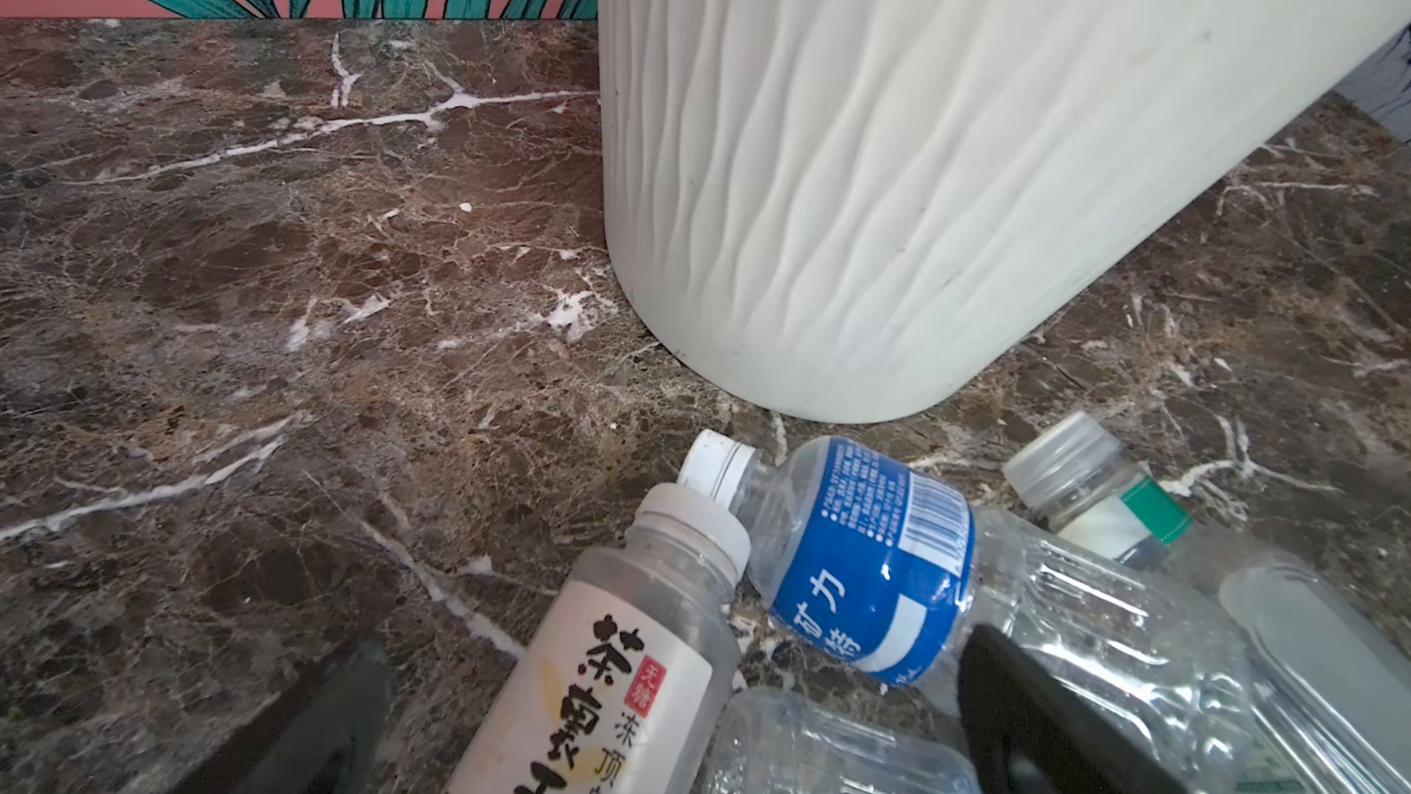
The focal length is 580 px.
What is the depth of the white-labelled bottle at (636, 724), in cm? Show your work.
Real span ≈ 5.3 cm
Endpoints: (521, 658), (700, 761)
Apparent span = √((700 - 521)² + (761 - 658)²) = 207 px
Distance from the camera = focal length · real span / apparent span = 580 · 5.3 / 207 = 14.9 cm
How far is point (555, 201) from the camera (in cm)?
31.7
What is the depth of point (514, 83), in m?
0.368
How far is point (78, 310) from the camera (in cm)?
24.6
